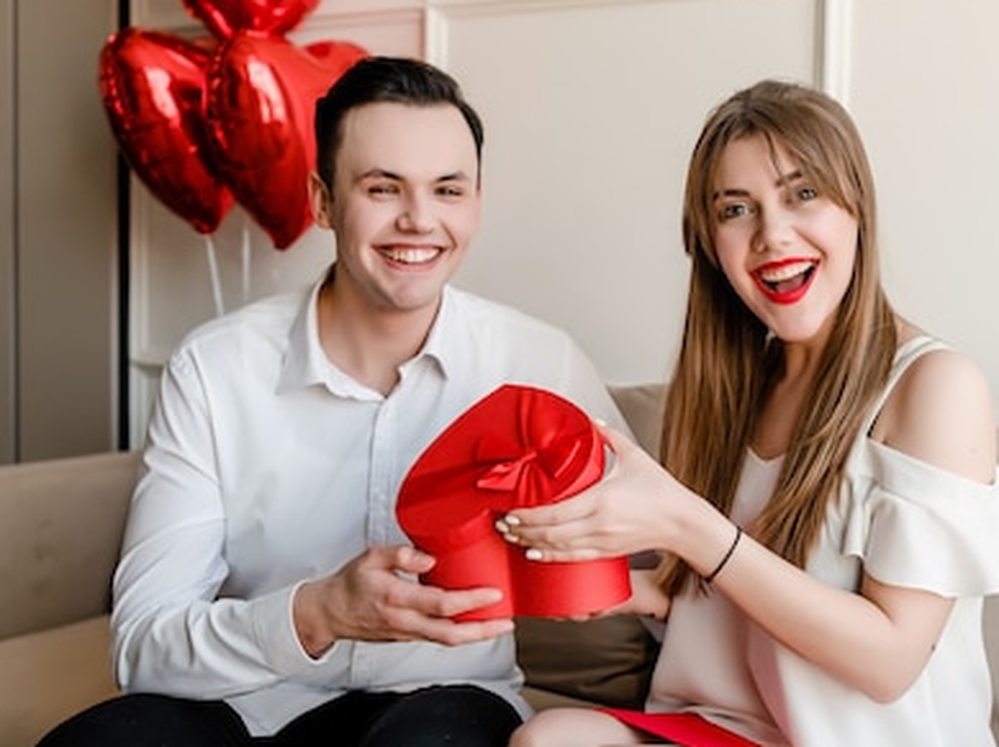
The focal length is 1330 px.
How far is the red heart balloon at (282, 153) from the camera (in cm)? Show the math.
Opposite edges: (343, 42), (277, 250)
Real size ~ 36.2 cm
Apparent size = sqrt((343 - 277)**2 + (250 - 42)**2) = 218 px
Depth = focal length * real size / apparent size = 1330 * 36.2 / 218 = 220.9 cm
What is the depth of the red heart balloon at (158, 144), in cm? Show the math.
Opposite edges: (162, 33), (199, 234)
Real size ~ 36.2 cm
Apparent size = sqrt((199 - 162)**2 + (234 - 33)**2) = 204 px
Depth = focal length * real size / apparent size = 1330 * 36.2 / 204 = 236.0 cm
